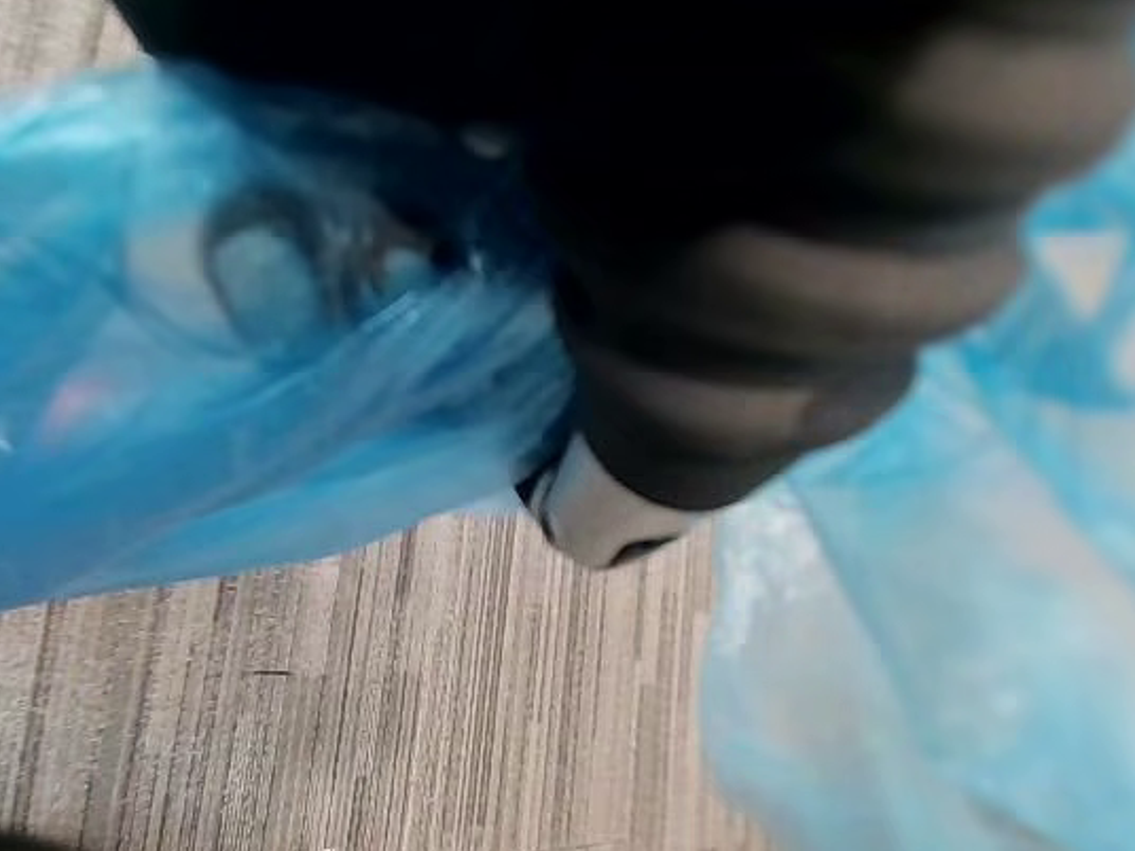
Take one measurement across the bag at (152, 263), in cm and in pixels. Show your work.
Real size ≈ 7.3 cm
Edge pixels: (122, 71), (203, 577)
Size in the image = sqrt((203 - 122)^2 + (577 - 71)^2) = 512 px
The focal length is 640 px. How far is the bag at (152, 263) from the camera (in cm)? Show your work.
Distance from the camera = focal length * real size / size in the image = 640 * 7.3 / 512 = 9.1 cm
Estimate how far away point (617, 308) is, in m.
0.062
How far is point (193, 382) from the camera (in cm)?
8.2
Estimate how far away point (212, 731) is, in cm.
55.2
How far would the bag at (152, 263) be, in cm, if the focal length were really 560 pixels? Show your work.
Distance from the camera = focal length * real size / size in the image = 560 * 7.3 / 512 = 8.0 cm
